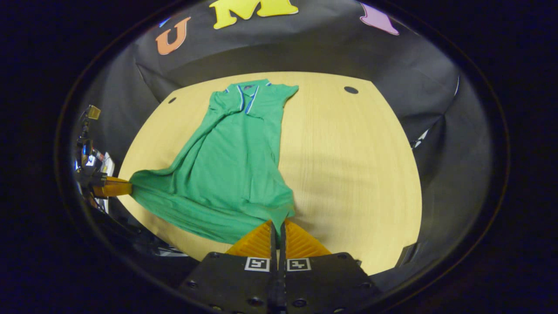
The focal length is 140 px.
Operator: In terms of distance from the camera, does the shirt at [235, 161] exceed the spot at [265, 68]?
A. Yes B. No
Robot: B
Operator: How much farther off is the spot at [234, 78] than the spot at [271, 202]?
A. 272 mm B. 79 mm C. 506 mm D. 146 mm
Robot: A
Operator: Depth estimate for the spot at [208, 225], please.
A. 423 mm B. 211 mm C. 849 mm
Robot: B
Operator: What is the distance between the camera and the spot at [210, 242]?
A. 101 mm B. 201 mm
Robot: B
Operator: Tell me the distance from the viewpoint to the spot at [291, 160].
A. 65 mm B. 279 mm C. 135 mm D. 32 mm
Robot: B
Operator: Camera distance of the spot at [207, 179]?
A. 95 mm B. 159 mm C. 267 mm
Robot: C
